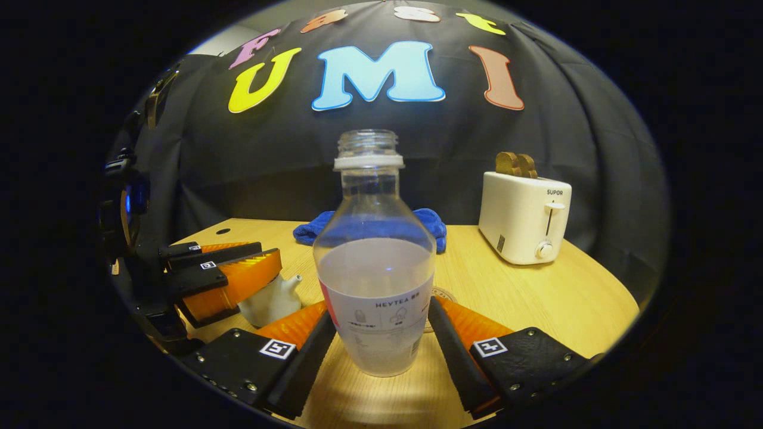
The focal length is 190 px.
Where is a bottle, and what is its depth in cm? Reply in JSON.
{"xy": [374, 246], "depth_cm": 7.9}
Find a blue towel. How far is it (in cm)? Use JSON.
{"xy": [359, 228], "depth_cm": 8.3}
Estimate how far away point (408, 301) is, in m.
0.085
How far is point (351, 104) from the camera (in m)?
0.430
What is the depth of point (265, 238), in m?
0.450
